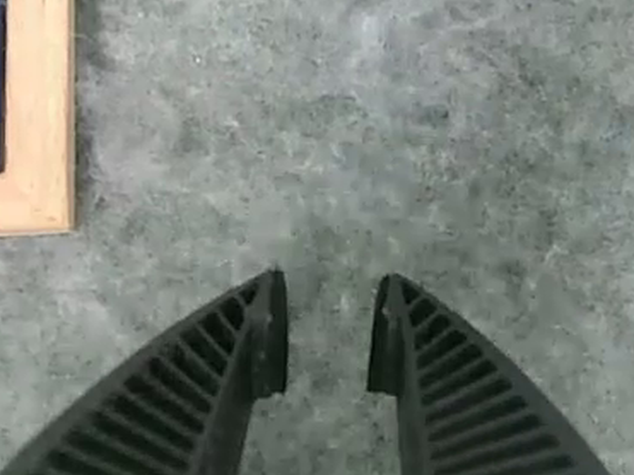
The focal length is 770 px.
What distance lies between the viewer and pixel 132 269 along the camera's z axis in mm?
143

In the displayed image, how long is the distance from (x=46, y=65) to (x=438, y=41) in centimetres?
7.6

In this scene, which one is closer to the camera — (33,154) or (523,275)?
(33,154)

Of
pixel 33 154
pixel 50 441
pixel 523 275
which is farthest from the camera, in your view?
pixel 523 275

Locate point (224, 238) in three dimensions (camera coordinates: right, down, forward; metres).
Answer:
(-0.017, 0.000, 0.146)

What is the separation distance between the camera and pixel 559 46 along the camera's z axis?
0.162 meters

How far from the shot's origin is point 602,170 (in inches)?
6.36

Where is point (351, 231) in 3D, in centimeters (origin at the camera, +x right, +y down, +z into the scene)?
(0.7, -0.1, 15.0)

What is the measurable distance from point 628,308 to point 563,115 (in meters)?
0.041

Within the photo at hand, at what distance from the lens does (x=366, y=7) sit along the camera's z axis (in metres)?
0.155

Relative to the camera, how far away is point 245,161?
14.8cm

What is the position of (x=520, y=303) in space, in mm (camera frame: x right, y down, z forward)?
(40, 13, 155)

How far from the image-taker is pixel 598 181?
161 millimetres

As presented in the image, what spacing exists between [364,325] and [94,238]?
53 millimetres

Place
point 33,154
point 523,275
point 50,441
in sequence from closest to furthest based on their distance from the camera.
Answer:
point 50,441 → point 33,154 → point 523,275

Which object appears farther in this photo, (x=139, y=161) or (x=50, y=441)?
(x=139, y=161)

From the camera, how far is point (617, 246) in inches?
6.33

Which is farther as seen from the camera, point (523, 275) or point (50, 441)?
point (523, 275)

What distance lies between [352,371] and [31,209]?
64 millimetres

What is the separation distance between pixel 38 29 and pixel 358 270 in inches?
2.89

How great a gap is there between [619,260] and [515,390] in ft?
0.222

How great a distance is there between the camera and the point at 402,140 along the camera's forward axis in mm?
154

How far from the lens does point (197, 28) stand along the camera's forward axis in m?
0.149
